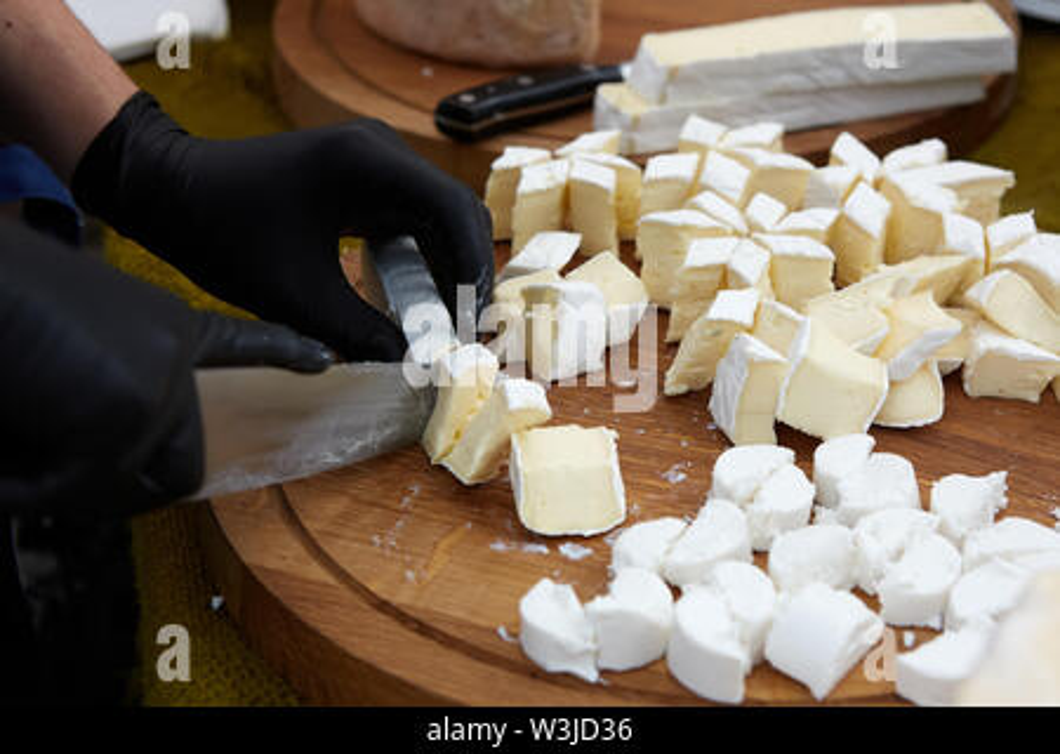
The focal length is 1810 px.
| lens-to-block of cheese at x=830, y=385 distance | 679mm |
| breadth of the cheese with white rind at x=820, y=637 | 31mm |
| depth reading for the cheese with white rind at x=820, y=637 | 583mm |
